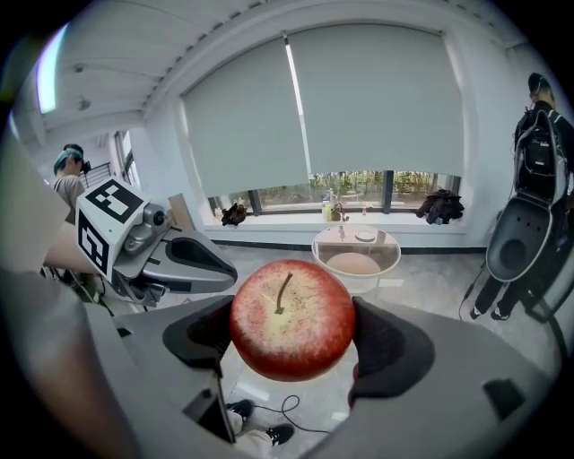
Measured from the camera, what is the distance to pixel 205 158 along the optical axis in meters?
1.898

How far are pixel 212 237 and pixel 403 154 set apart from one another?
3191mm

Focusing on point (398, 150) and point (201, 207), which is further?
point (201, 207)

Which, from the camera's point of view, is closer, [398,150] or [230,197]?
[398,150]

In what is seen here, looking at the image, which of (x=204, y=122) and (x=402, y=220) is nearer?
(x=402, y=220)

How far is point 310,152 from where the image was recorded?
141.2 cm

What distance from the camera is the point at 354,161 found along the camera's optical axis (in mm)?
1300

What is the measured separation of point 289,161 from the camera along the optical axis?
1541 mm

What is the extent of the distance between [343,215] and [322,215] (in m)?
0.284

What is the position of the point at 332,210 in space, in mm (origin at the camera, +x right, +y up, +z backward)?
(512, 237, -1531)

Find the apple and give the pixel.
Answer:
(291, 318)

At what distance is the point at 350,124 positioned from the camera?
3.682 ft

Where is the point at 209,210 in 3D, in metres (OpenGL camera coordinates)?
(-1.578, 0.406, -2.472)

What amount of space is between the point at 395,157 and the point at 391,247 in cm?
100.9

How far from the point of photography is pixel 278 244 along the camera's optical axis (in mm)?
1967

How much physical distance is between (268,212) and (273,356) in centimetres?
211.6

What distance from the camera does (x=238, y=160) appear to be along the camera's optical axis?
5.741ft

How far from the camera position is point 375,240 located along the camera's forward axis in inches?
38.31
